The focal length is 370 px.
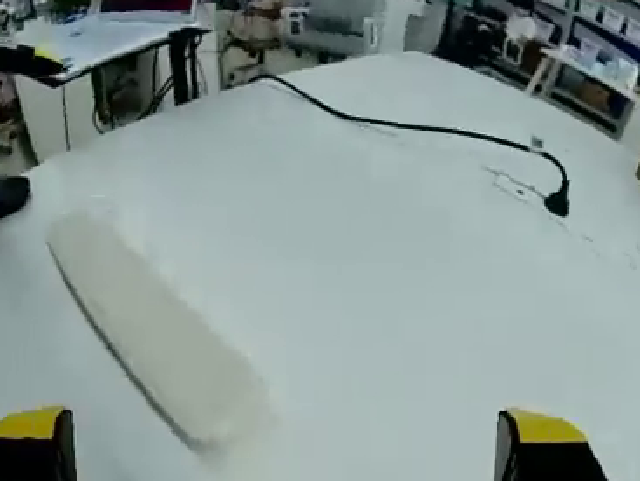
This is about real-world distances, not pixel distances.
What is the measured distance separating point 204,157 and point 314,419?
0.321 m

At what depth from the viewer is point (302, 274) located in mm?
287

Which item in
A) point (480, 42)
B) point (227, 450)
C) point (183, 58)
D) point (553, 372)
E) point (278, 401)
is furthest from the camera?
point (480, 42)

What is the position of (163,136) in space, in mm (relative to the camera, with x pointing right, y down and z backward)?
(-206, -141, -447)

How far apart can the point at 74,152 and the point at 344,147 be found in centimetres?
36.7

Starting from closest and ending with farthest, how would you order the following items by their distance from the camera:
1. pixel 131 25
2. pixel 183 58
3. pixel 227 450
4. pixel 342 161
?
pixel 227 450, pixel 342 161, pixel 131 25, pixel 183 58

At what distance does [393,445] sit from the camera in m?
0.191

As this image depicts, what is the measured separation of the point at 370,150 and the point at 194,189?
0.220m

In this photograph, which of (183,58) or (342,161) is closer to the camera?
(342,161)

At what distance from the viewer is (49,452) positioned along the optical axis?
63 millimetres

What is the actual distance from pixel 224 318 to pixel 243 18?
8.581 feet

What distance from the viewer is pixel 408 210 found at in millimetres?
366

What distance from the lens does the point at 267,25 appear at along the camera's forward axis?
7.421ft

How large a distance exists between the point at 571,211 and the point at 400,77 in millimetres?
477

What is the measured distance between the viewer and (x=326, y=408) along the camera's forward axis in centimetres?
20.6

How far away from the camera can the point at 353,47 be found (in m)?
2.203

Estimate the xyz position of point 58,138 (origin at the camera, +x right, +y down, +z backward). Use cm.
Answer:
(-145.1, -59.9, -164.0)

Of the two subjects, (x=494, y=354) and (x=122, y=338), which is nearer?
(x=122, y=338)

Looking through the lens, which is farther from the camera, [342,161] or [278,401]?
[342,161]

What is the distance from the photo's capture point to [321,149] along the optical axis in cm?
44.3

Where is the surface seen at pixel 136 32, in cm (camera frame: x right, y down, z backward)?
(-29.7, -35.9, -49.5)

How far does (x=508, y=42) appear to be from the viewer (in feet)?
12.901

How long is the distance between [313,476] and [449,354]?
5.00 inches
